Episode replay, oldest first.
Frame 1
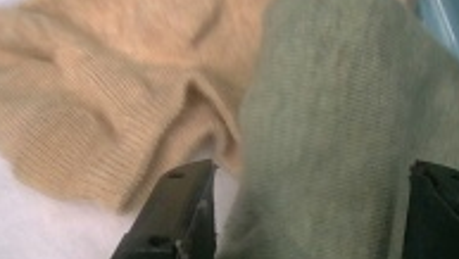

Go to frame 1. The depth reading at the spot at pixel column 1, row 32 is 148 mm.
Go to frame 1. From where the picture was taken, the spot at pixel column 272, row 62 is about 108 mm away.
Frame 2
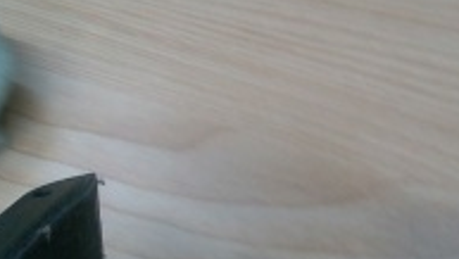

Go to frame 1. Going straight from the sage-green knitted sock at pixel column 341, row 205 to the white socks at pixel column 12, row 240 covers 82 mm.
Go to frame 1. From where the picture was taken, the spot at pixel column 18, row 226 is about 130 mm away.
